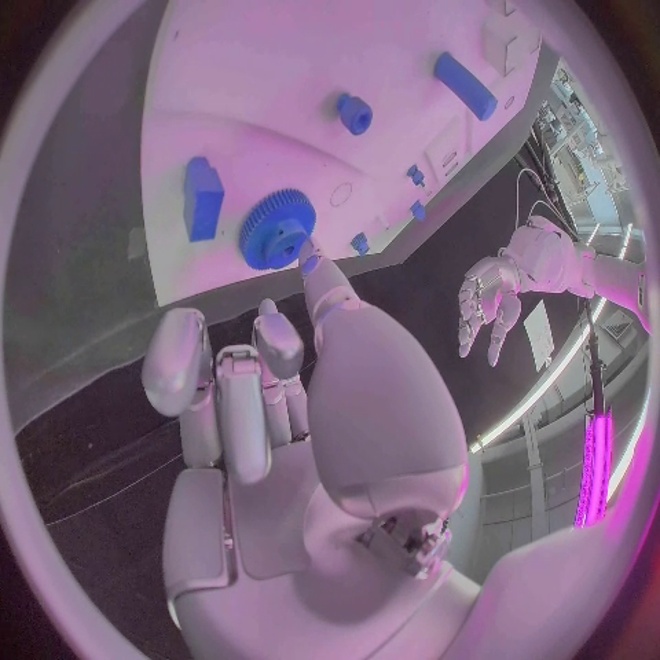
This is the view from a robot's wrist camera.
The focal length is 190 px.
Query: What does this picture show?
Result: It shows a robot's hand next to a light-coloured surface with blue parts on it, with a second robot hand nearby.
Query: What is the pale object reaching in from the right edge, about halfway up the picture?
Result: A robot hand
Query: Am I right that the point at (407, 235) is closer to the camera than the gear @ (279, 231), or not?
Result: nope
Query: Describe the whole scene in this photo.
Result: A wide, round-edged view shows a pale robot hand in the foreground near a light, pinkish panel holding several blue parts. Another robot hand hangs on the right over a dark area. Bright strip lights and a glowing magenta light can be seen on the right side.
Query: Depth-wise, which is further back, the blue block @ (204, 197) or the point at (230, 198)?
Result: point at (230, 198)
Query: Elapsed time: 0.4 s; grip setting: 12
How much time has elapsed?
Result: The elapsed time is 0.4 s.
